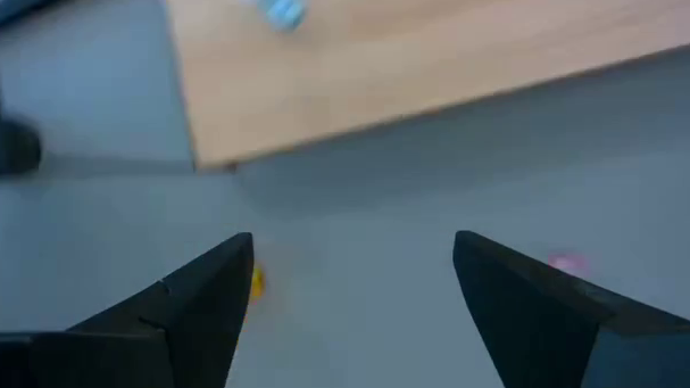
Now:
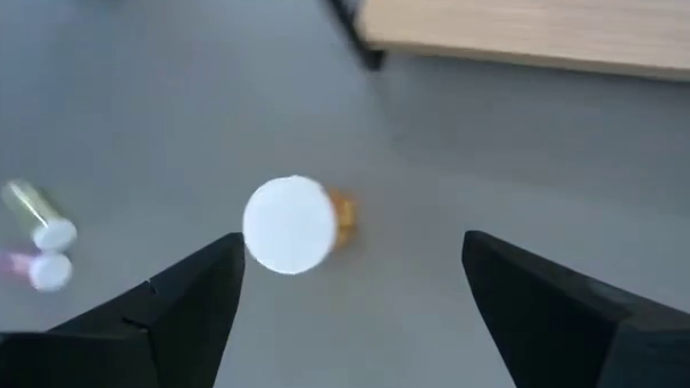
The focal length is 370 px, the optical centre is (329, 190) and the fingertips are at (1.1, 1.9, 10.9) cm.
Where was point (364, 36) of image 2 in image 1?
[200, 162]
